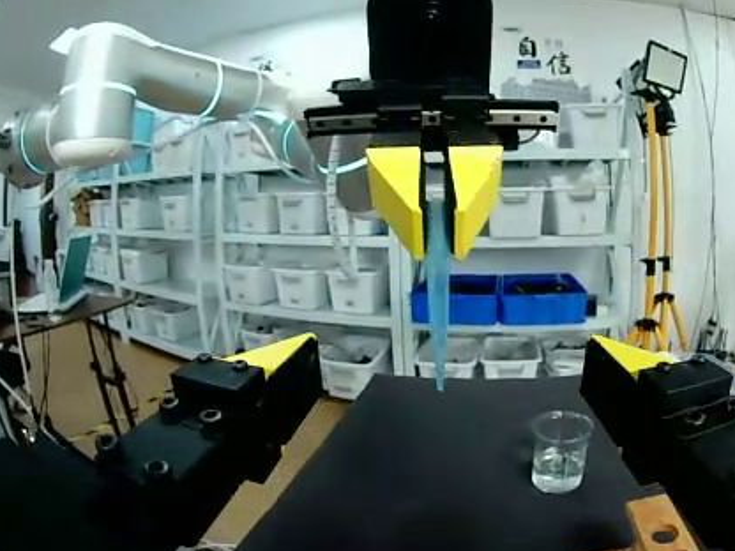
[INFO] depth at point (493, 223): 63.3 in
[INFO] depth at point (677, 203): 68.1 in
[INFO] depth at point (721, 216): 64.0 in
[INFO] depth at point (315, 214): 80.5 in
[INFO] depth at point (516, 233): 62.4 in
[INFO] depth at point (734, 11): 45.4 in
